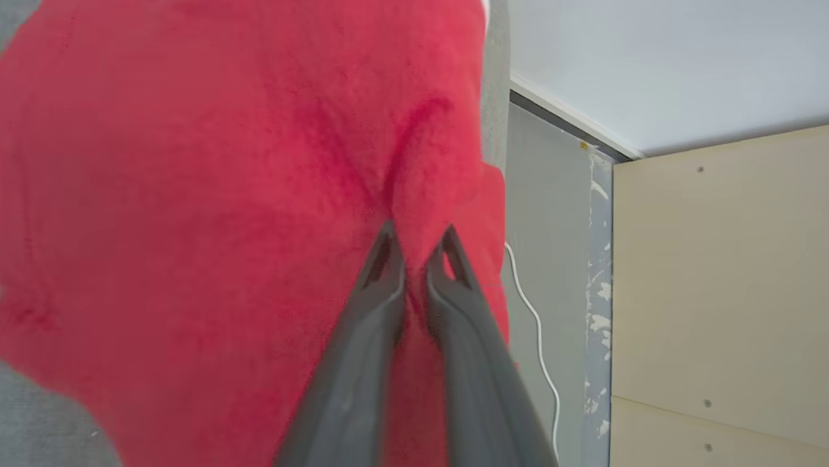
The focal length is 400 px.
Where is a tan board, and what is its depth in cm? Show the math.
Pixel: (781, 230)
Endpoints: (780, 135), (780, 436)
Size in pixels = 436 - 135 = 301 px
Physical size: about 57.0 cm
Depth = focal length * physical size / size in pixels = 400 * 57.0 / 301 = 75.7 cm
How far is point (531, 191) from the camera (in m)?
0.876
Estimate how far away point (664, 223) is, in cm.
94.1
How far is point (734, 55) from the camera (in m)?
0.618
